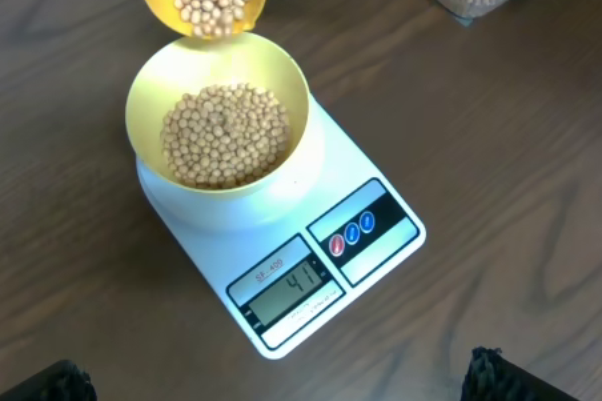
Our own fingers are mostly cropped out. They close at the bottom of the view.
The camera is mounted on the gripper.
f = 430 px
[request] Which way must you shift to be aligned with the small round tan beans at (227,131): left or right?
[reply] left
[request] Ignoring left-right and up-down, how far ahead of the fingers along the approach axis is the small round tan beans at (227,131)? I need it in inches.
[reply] 9.3
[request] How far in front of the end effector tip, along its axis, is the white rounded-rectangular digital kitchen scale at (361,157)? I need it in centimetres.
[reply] 25.3
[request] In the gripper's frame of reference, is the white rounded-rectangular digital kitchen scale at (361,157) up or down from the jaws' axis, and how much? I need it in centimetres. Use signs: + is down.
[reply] 2.4
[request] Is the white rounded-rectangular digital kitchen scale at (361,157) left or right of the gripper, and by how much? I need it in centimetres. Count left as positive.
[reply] -6.5
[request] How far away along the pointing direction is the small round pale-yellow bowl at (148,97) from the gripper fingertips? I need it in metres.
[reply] 0.232
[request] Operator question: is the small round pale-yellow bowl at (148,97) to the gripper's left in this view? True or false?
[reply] True.
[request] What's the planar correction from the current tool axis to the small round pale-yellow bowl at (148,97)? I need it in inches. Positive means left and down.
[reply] 3.4, -1.0
